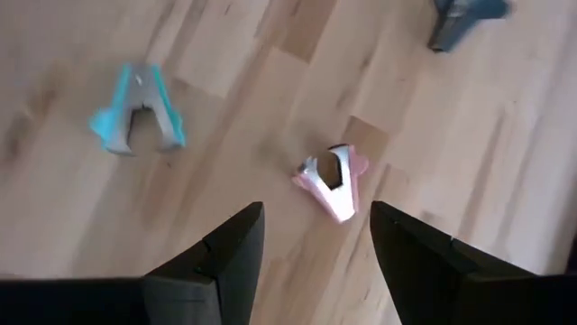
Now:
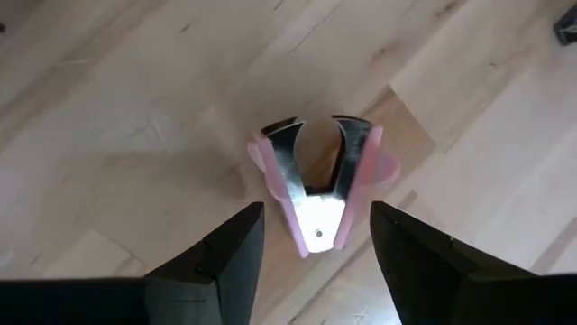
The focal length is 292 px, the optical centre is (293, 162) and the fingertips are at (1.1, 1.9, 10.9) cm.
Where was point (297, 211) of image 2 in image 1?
[329, 200]
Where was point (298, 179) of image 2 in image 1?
[324, 184]
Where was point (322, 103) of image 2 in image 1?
[320, 140]
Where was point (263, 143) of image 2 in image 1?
[301, 174]
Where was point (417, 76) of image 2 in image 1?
[364, 103]
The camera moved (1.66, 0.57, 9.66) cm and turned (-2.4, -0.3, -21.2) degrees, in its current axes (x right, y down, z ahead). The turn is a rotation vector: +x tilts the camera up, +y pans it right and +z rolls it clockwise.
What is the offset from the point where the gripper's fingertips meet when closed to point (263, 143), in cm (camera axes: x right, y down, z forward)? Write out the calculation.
Same point in image 1: (301, 174)
Lens distortion: small
Without the rotation = (301, 174) rotated by (2.4, 0.3, 21.2) degrees = (300, 164)
Shift in x = 300 - 263 = 37 px
Pixels from centre = 300 - 293 = 7 px
Depth = (focal length * move right - pixels from centre * move ahead) / shift = (292 * 1.66 - 7 * 9.66) / 37 = (484.72 - 67.62) / 37 = 417.1 / 37 = 11.3 cm
Right of the camera = (x - centre x) * depth / focal length = (263 - 293) * 11.3 / 292 = -1.2 cm
Down from the camera = (y - centre y) * depth / focal length = (143 - 162) * 11.3 / 292 = -0.7 cm
From the fingertips = (right, down, depth) - fingertips = (-1.2, -0.7, 11.3) - (1.1, 1.9, 10.9) = (-2.3, -2.6, 0.4) cm
Would the fingertips close on that exact spot? no
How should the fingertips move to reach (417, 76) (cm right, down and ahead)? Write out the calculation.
Same point in image 1: (364, 103)
Lens distortion: small
Without the rotation = (364, 103) rotated by (2.4, 0.3, 21.2) degrees = (385, 121)
Shift in y = 121 - 76 = 45 px
Pixels from centre = 121 - 162 = -41 px
Depth = (focal length * move down - pixels from centre * move ahead) / shift = (292 * 0.57 - (-41) * 9.66) / 45 = (166.44 - (-396.06)) / 45 = 562.5 / 45 = 12.5 cm
Right of the camera = (x - centre x) * depth / focal length = (417 - 293) * 12.5 / 292 = 5.3 cm
Down from the camera = (y - centre y) * depth / focal length = (76 - 162) * 12.5 / 292 = -3.7 cm
From the fingertips = (right, down, depth) - fingertips = (5.3, -3.7, 12.5) - (1.1, 1.9, 10.9) = (4.2, -5.6, 1.6) cm
Would the fingertips close on that exact spot? no
